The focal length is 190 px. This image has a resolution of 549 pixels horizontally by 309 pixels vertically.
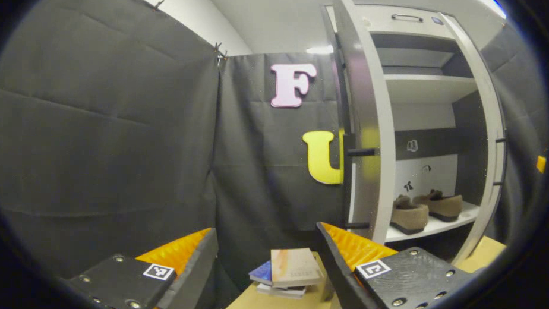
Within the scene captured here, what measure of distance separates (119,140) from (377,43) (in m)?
1.030

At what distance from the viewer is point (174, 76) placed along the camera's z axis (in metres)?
0.820

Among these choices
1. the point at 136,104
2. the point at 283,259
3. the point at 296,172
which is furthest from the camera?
the point at 296,172

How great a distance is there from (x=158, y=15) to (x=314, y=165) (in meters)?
1.345

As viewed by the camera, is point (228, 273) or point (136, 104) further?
point (228, 273)

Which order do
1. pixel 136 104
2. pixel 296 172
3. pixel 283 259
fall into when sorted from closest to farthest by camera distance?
1. pixel 136 104
2. pixel 283 259
3. pixel 296 172

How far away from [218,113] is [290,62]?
0.643m

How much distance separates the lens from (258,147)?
1159 mm

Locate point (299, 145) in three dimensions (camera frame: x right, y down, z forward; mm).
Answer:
(152, -61, 1130)

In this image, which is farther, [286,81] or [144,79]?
[286,81]

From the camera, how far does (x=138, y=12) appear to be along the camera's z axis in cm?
47.5

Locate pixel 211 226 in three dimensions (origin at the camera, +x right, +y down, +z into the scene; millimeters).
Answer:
(-395, 537, 1101)

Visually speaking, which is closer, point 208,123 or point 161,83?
point 161,83

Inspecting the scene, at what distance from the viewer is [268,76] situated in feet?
3.832

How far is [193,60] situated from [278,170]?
0.940 meters

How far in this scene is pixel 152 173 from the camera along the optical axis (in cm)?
71.4

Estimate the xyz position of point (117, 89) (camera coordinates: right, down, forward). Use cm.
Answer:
(-61.1, -26.8, 51.0)

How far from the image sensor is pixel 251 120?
1.171 m

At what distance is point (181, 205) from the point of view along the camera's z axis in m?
0.878

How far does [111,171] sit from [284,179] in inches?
35.75

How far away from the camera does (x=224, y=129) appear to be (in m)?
1.186

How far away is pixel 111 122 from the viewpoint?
19.91 inches

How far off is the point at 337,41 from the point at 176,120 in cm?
82.4
